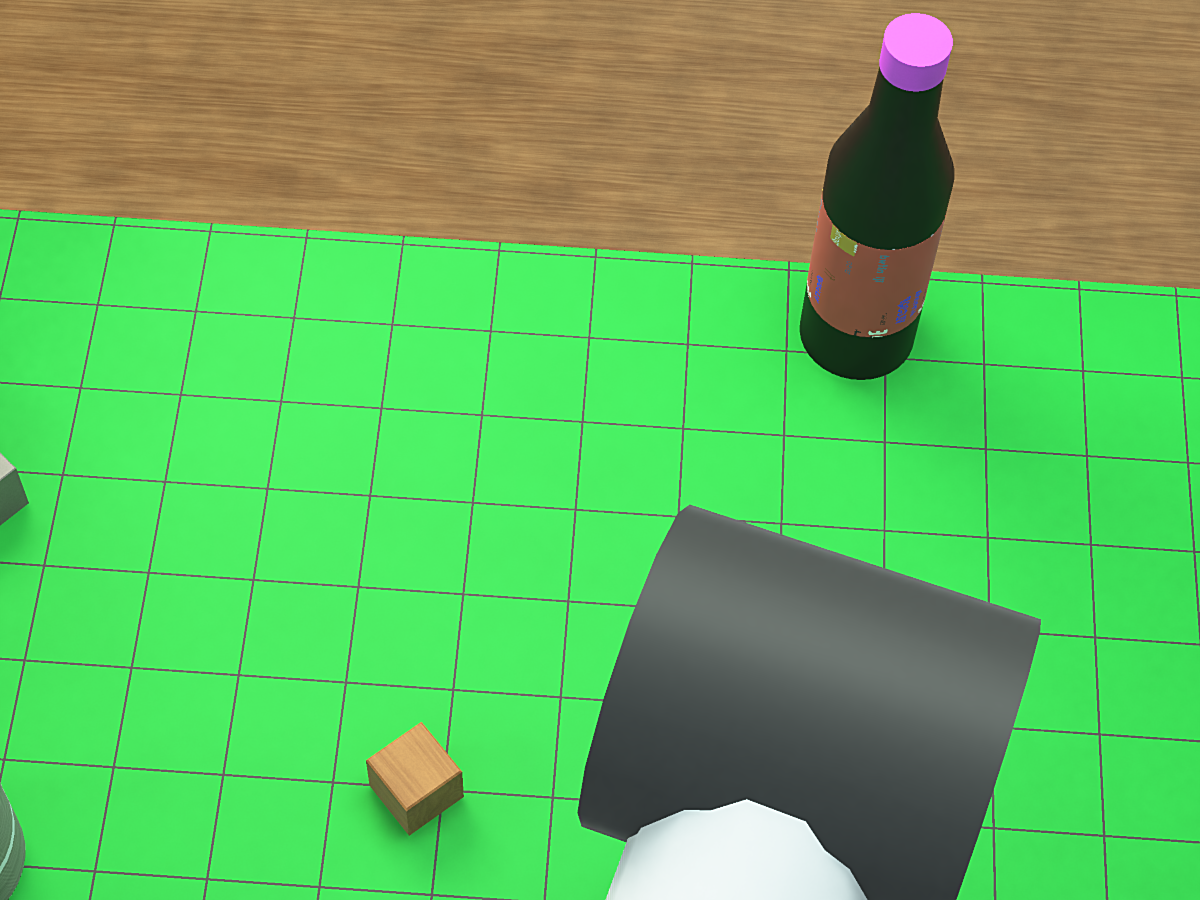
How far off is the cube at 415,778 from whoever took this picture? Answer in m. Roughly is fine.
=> about 1.09 m
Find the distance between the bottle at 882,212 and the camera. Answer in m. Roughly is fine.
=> about 1.12 m
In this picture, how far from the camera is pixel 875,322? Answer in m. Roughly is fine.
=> about 1.19 m
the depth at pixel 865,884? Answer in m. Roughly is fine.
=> about 0.66 m
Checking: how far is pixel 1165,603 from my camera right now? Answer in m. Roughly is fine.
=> about 1.18 m
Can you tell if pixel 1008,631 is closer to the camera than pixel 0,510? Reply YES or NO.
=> YES
